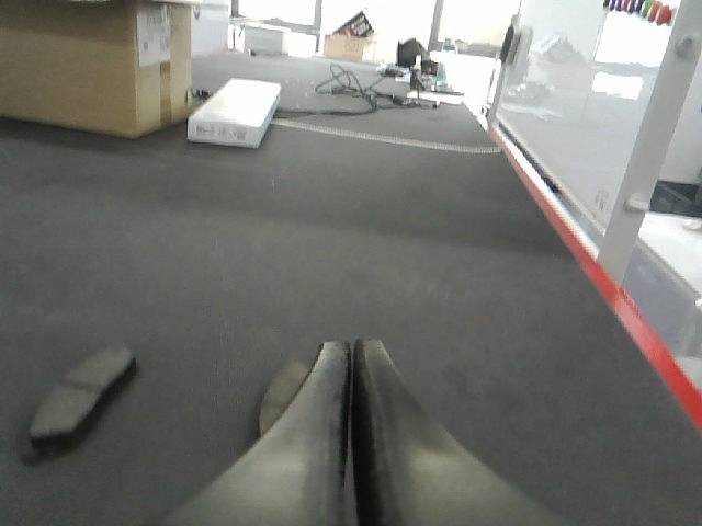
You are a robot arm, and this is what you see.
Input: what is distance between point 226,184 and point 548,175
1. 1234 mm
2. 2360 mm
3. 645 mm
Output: 3
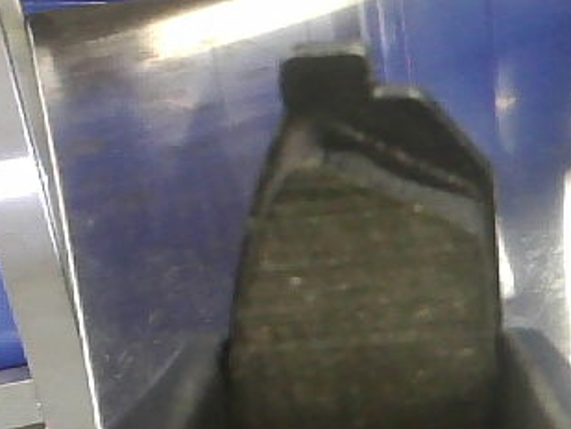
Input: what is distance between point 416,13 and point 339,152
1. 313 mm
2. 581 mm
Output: 2
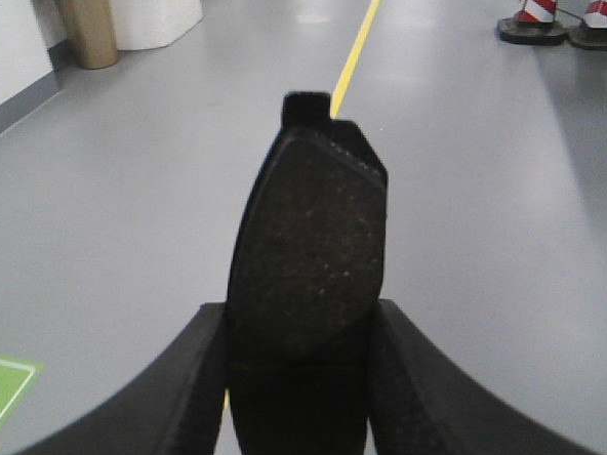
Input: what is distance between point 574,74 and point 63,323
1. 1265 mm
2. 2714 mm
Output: 2
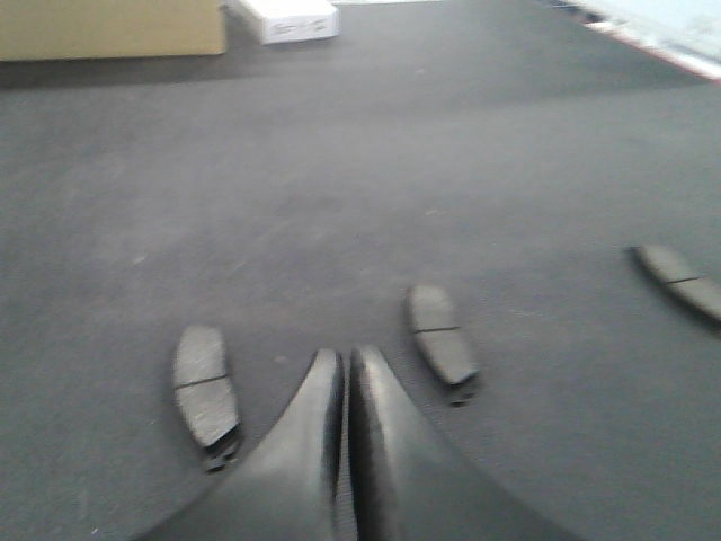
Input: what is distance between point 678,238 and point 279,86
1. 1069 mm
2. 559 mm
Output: 2
